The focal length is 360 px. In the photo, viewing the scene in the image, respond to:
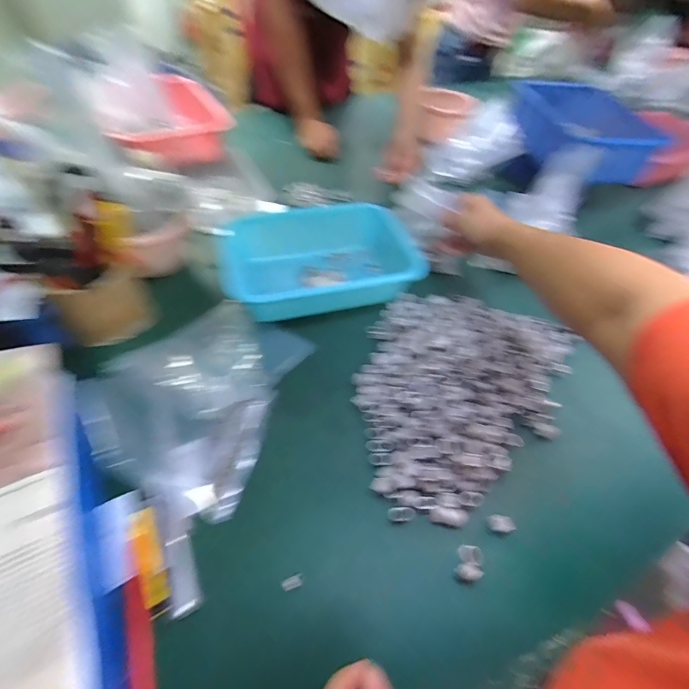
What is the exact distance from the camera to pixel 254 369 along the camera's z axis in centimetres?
44.7

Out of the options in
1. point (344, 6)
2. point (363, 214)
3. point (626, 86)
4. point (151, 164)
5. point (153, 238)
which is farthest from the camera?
point (626, 86)

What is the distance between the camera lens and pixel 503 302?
1.959ft

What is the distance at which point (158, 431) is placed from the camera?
1.224 feet

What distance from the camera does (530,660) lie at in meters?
0.30

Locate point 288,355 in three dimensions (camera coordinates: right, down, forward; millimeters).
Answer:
(-74, 14, 474)

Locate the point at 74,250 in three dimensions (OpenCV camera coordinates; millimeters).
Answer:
(-297, -103, 394)

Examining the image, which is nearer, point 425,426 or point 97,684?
point 97,684

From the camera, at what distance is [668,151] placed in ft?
2.37

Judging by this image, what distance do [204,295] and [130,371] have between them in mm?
224

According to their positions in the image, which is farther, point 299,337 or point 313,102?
point 313,102

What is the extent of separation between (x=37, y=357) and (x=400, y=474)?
35.2cm

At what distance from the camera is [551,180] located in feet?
2.03

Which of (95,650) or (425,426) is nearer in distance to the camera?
(95,650)

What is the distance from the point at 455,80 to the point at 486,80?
4.57 inches

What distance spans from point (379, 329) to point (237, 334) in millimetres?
196

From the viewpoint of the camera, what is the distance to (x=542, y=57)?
2.04 metres

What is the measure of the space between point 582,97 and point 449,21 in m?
0.65

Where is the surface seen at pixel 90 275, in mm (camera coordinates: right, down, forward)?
(-295, -81, 416)

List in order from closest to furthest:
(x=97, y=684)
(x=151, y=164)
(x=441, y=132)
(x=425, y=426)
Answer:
(x=97, y=684) < (x=425, y=426) < (x=151, y=164) < (x=441, y=132)

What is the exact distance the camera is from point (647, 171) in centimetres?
76.7

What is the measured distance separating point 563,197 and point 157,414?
72.6 centimetres

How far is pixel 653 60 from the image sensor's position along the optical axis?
1053 mm
